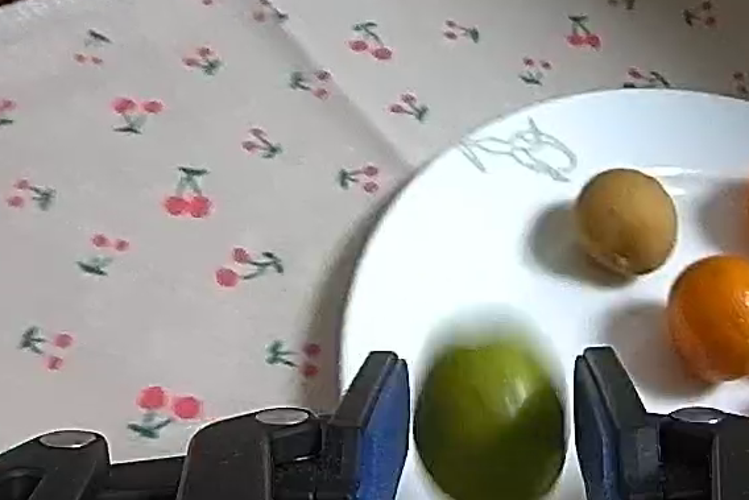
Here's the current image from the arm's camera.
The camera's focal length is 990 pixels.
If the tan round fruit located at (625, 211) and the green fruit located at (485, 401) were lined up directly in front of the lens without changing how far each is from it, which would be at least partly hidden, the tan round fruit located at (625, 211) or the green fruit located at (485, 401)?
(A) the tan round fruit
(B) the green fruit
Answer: A
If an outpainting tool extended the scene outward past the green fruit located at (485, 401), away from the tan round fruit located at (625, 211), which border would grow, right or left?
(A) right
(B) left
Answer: B
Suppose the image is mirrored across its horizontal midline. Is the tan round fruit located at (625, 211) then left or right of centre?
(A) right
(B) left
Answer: A
